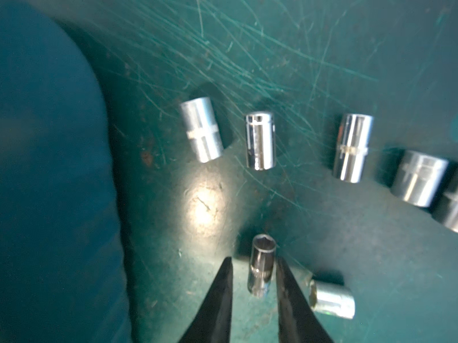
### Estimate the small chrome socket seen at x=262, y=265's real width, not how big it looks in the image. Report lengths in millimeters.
About 12 millimeters across.

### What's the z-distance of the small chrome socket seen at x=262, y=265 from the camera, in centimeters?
About 9.0 centimeters.

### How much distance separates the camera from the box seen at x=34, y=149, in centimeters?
Close to 5.5 centimeters.

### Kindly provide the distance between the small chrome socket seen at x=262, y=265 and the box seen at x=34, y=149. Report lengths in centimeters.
About 9.0 centimeters, straight-line.

